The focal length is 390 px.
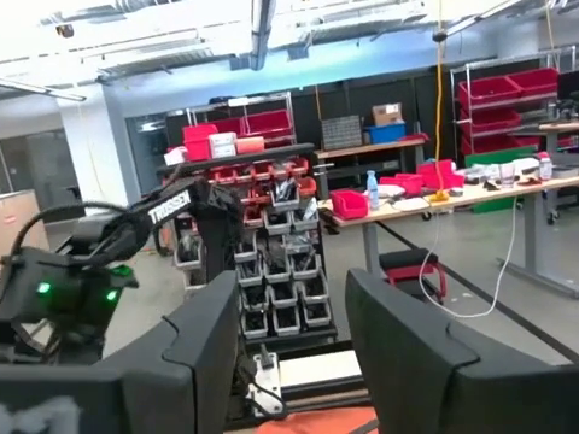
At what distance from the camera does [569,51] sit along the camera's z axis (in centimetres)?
499.2

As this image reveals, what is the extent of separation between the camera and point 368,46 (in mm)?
5100

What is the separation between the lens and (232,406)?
0.684 metres

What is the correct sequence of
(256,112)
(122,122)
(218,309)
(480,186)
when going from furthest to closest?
(122,122), (256,112), (480,186), (218,309)

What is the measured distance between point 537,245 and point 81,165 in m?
5.169

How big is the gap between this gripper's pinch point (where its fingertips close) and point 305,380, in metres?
0.725

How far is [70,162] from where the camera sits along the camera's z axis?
5.014 metres

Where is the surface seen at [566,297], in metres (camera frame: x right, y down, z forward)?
(1.800, 0.526, 2.706)

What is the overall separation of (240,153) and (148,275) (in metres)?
2.448

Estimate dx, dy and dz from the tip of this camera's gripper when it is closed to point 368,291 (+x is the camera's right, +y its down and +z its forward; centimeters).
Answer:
(1.8, -0.3, -1.9)

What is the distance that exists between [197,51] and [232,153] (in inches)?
124.91

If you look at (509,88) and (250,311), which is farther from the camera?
(509,88)

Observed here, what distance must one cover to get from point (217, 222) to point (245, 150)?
1661 millimetres

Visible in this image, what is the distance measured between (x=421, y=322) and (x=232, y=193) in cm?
63.3

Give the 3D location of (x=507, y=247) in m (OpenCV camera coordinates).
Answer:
(1.930, 0.276, 3.657)

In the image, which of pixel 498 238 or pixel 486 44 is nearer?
pixel 498 238

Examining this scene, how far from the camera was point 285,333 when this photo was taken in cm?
236.7

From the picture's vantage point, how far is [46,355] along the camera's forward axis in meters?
0.406

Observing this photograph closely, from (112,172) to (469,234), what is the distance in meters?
4.431

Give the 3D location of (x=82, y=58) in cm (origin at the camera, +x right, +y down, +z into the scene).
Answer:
(-261.0, -200.1, 466.8)

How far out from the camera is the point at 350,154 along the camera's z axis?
4.700 m

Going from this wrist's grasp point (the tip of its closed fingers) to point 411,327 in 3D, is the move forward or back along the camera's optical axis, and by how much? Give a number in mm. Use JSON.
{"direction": "back", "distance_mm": 37}

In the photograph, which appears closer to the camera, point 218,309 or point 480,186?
point 218,309

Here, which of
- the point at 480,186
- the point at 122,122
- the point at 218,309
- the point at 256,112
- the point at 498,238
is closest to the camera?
the point at 218,309

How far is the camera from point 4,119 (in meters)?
4.762

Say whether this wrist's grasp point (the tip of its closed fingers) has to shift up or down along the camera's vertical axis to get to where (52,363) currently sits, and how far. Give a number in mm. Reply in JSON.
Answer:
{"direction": "down", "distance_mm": 142}

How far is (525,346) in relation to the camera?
2247mm
